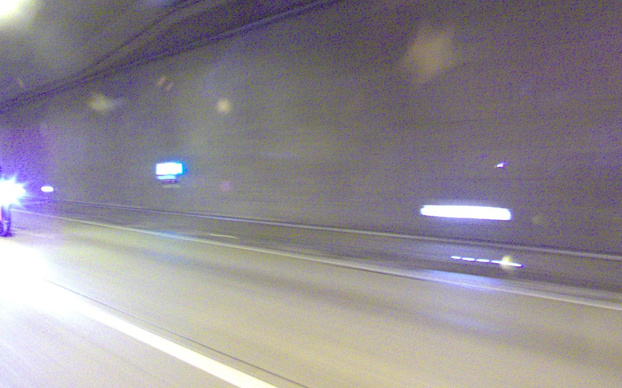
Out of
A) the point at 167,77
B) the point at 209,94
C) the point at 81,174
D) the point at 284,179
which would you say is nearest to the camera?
the point at 284,179

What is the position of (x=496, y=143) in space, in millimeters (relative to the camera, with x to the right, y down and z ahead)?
(2938, -782, 6908)

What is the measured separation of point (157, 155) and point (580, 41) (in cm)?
1158

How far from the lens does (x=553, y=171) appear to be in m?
6.47

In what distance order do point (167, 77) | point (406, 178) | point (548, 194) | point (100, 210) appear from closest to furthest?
point (548, 194), point (406, 178), point (167, 77), point (100, 210)

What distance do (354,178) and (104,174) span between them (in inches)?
445

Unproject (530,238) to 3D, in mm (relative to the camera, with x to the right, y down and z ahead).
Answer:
(3357, 664, 6746)

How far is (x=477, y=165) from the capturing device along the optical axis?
7.21 m

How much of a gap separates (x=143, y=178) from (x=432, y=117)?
400 inches

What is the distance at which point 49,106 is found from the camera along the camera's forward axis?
19.9 m

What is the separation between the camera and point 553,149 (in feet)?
21.0

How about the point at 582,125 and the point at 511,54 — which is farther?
the point at 511,54

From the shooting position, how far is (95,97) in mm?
16518

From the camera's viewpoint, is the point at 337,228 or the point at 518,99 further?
the point at 337,228

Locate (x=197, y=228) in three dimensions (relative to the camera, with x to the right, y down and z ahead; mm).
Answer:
(-2722, 800, 10801)

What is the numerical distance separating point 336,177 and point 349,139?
0.81 metres

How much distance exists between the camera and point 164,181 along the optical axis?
538 inches

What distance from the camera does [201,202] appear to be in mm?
12410

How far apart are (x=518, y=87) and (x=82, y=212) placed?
1457 centimetres

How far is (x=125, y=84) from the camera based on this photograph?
14.8 m

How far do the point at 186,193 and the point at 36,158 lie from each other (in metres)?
12.9

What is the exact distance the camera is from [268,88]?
10.3 meters
